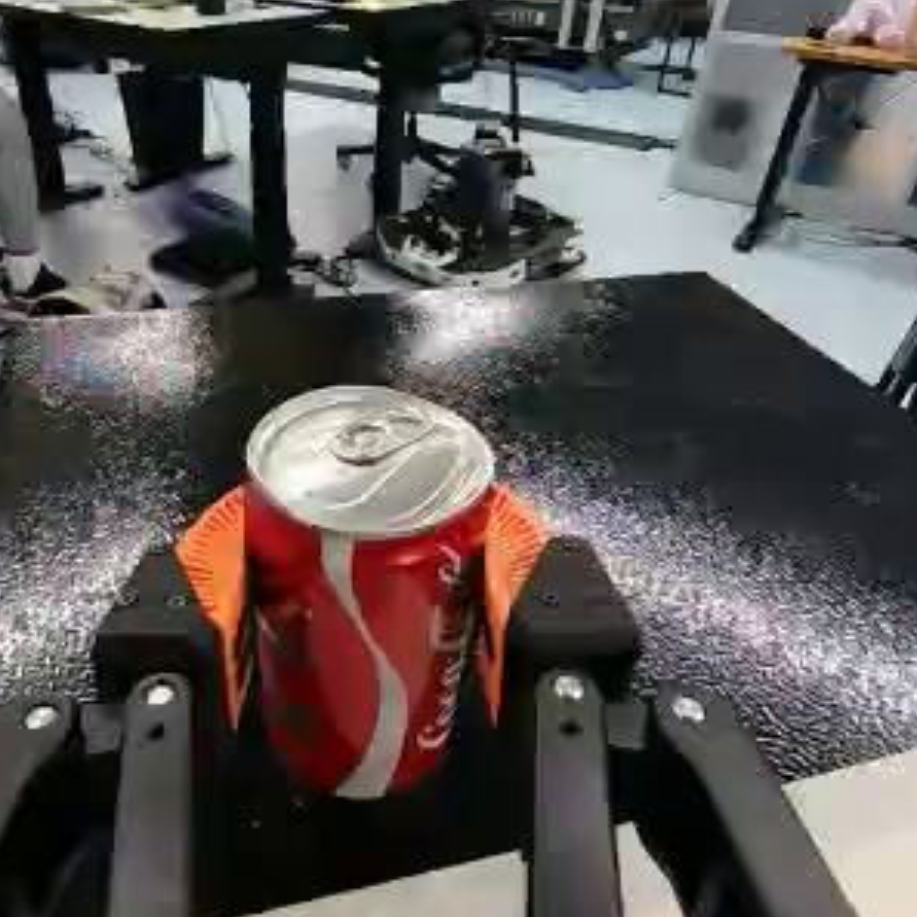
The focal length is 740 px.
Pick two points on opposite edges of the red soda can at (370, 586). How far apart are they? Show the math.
Physical span ≈ 10.7 cm
Opposite edges: (370, 390), (370, 798)
Apparent span = 798 − 390 = 408 px
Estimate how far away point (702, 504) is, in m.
0.318
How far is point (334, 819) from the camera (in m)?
0.201
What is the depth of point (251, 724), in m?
0.223
